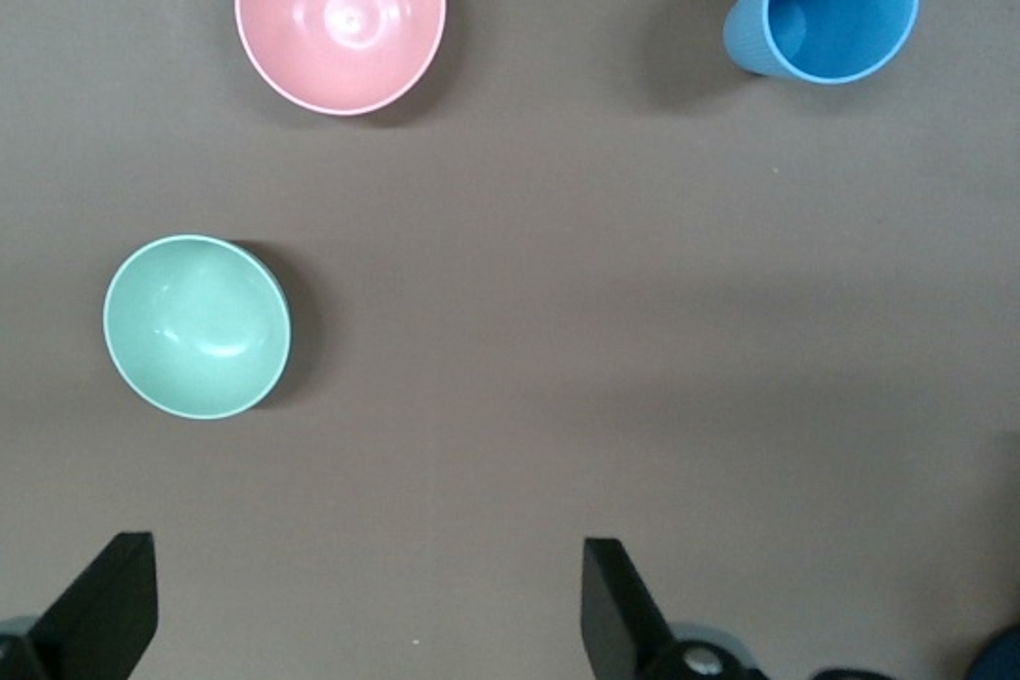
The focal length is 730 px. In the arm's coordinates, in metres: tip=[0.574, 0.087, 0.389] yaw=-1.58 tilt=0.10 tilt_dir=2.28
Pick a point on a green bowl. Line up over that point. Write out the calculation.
Green bowl: pixel (196, 314)
Spot straight below the gripper: (444, 273)
Error right in the image ≈ -0.190 m
Error up in the image ≈ -0.031 m
Image right, in the arm's axes = (cos(yaw), sin(yaw)) = (cos(-1.58), sin(-1.58)) = (-0.009, -1.000)
Image up, in the arm's axes = (-sin(yaw), cos(yaw)) = (1.000, -0.009)
Move = error right × image right + error up × image up = -0.190 × (-0.009, -1.000) + (-0.031) × (1.000, -0.009) = (-0.029, 0.190) m
Goal = tip + move = (0.574, 0.087) + (-0.029, 0.190) = (0.545, 0.277) m
Distance to move = √((-0.029)² + 0.190²) = 0.192 m
Already lined up (within 0.02 m)? 0.192 ≥ 0.02, so no
